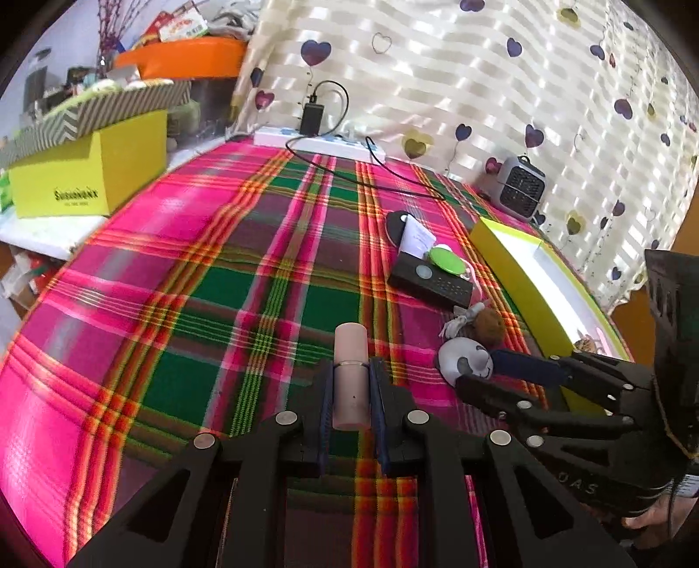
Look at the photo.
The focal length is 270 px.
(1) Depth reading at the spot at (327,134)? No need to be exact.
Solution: 48 cm.
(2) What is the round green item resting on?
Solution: It is resting on a dark, boxy object.
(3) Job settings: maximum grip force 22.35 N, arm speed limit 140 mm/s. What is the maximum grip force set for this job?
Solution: 22.35 N
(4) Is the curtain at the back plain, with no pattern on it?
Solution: No, it is decorated with hearts.
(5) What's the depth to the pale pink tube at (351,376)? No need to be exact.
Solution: 11 cm.
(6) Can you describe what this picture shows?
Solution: A black robot gripper holds a pale pink tube above a bright plaid cloth, with boxes and assorted small items around it and a heart-patterned curtain behind.
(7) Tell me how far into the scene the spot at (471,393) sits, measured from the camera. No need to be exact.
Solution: 14 cm.
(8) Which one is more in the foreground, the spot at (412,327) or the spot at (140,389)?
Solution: The spot at (140,389).
